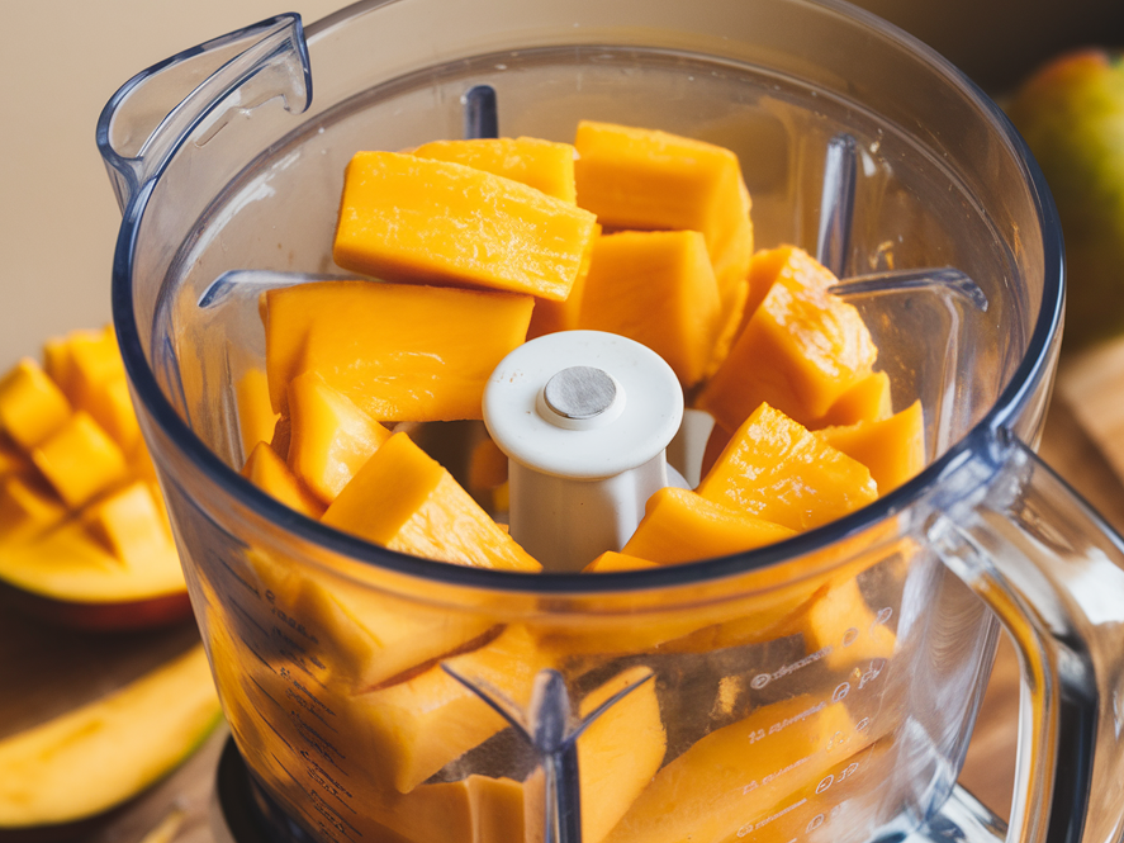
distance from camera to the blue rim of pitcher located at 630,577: 33.3 centimetres
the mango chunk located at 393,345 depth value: 40.3 centimetres
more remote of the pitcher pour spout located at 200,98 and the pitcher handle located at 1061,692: the pitcher pour spout
